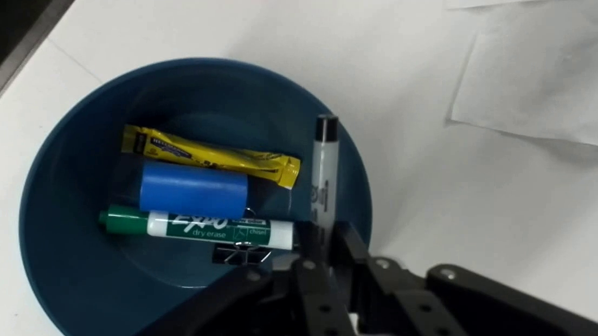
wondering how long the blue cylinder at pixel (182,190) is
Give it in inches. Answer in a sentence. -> The true length of the blue cylinder at pixel (182,190), not its pixel size, is 2.3 inches.
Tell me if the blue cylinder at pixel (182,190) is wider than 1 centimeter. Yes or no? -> yes
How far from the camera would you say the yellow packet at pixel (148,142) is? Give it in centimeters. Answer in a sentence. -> The camera sees the yellow packet at pixel (148,142) at a depth of 22.7 centimeters.
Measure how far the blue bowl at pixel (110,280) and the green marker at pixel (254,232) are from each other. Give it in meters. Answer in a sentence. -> Measured in 3D, the distance from the blue bowl at pixel (110,280) to the green marker at pixel (254,232) is 0.090 meters.
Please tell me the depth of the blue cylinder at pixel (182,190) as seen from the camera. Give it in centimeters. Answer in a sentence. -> From where the picture was taken, the blue cylinder at pixel (182,190) is about 22.5 centimeters away.
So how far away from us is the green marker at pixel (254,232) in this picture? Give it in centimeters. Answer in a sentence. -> The camera sees the green marker at pixel (254,232) at a depth of 24.5 centimeters.
